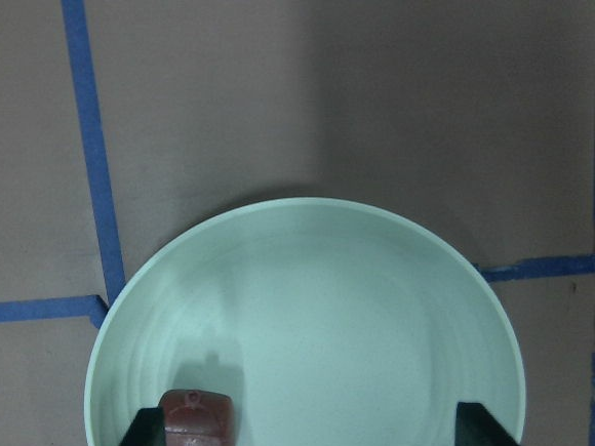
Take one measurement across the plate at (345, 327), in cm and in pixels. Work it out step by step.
Real span ≈ 18.3 cm
Opposite edges: (94, 345), (517, 345)
Apparent span = 517 - 94 = 423 px
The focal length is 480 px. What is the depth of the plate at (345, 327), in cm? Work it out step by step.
Distance = focal length * real span / apparent span = 480 * 18.3 / 423 = 20.8 cm
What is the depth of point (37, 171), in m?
0.220
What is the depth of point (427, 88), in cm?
21.7
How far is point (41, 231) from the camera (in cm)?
22.5
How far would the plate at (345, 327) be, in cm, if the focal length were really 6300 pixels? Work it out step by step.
Distance = focal length * real span / apparent span = 6300 * 18.3 / 423 = 272.6 cm
